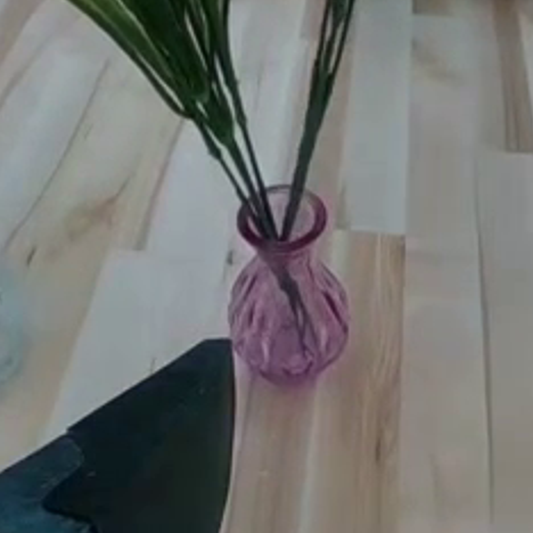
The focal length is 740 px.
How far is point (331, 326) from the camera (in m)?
0.362
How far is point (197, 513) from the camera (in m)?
0.084
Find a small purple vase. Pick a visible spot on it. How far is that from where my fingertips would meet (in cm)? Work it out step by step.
Where the fingertips would meet: at (390, 377), depth ≈ 11.0 cm
Small purple vase: at (292, 301), depth ≈ 34.1 cm
Forward = object depth - fingertip depth = 34.1 - 11.0 = 23.1 cm
Right of the fingertips ≈ -2.3 cm
Down from the fingertips ≈ 0.6 cm
Straight-line distance = sqrt(forward^2 + right^2 + down^2) = sqrt(23.1^2 + (-2.3)^2 + 0.6^2) = 23.2 cm
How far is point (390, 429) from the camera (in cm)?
37.2
